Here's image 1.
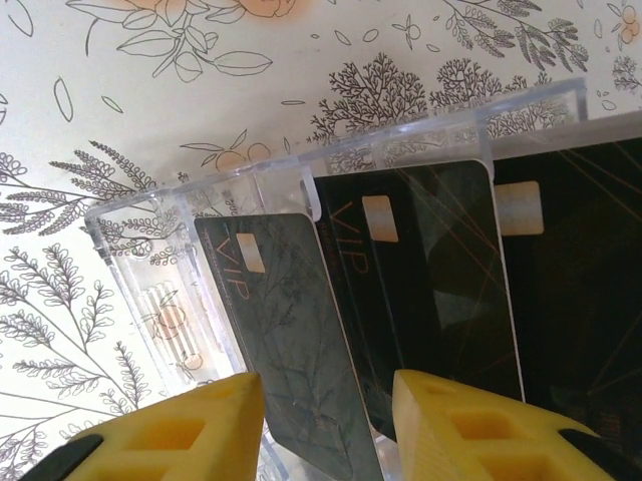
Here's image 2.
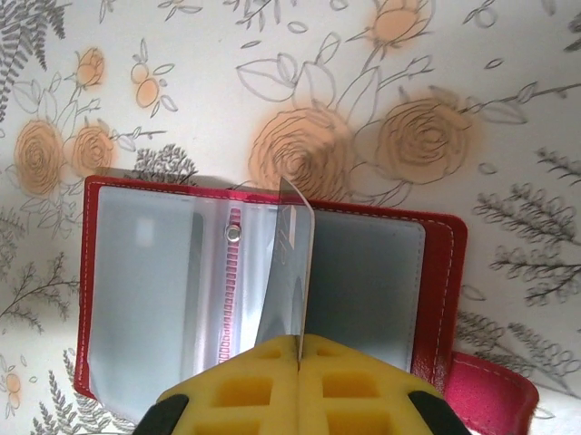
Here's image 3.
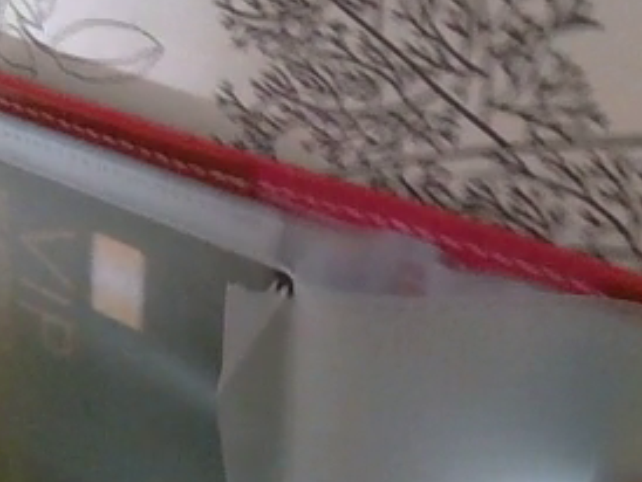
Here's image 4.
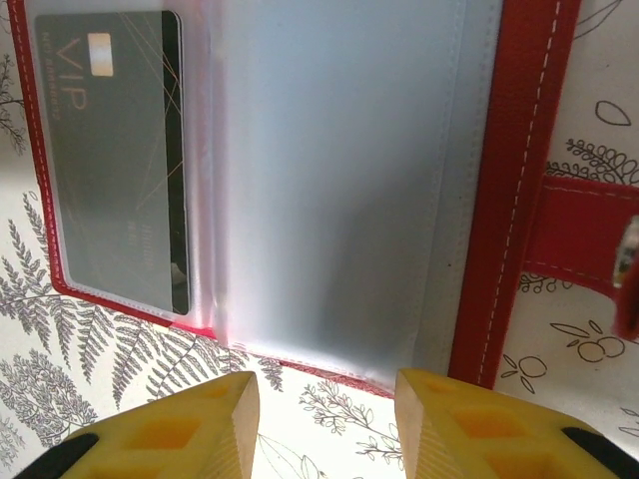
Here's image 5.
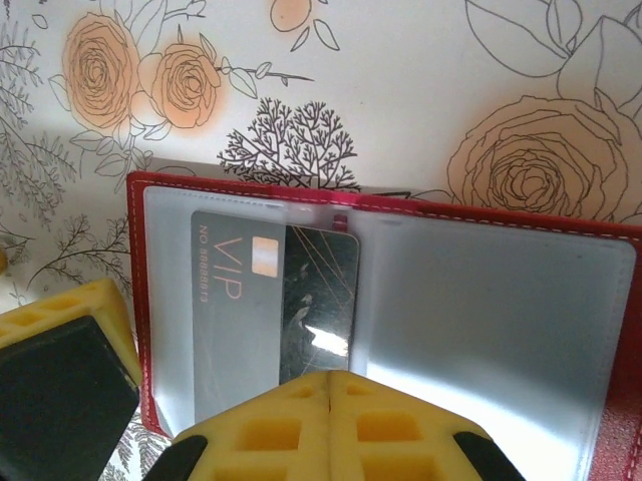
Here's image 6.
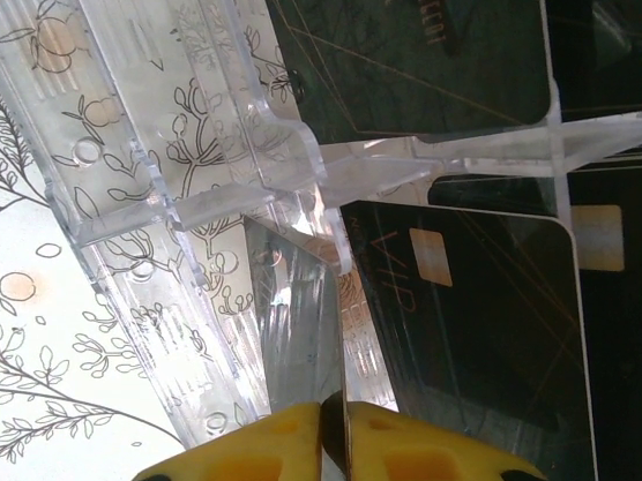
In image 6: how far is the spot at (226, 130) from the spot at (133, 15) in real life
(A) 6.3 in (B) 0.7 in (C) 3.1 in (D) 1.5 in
D
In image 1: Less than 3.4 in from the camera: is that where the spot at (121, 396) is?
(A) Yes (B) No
B
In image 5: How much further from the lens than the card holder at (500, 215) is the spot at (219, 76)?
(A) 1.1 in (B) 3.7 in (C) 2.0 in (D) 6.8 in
A
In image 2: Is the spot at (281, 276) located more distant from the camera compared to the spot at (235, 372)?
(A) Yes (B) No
A
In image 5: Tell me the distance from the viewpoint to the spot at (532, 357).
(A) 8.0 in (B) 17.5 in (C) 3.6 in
C
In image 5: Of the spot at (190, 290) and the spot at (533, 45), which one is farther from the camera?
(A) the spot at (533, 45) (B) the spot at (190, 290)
B
